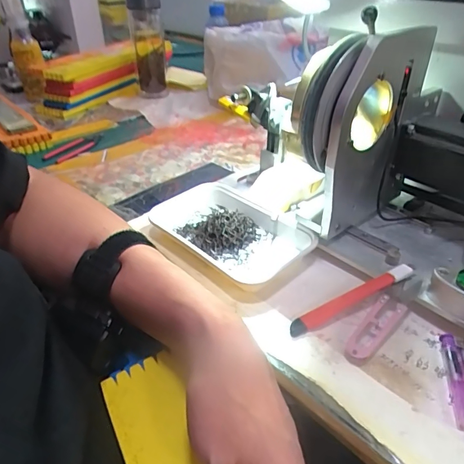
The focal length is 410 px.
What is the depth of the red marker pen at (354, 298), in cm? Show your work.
Opposite edges: (290, 332), (412, 268)
Real size parallel to the image plane: about 11.9 cm
Apparent size = sqrt((412 - 290)^2 + (332 - 268)^2) = 138 px
Distance from the camera = focal length * real size / apparent size = 410 * 11.9 / 138 = 35.4 cm
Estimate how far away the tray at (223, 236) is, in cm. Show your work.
Opposite edges: (148, 217), (317, 242)
Real size parallel to the image plane: about 18.5 cm
Apparent size = sqrt((317 - 148)^2 + (242 - 217)^2) = 171 px
Distance from the camera = focal length * real size / apparent size = 410 * 18.5 / 171 = 44.4 cm
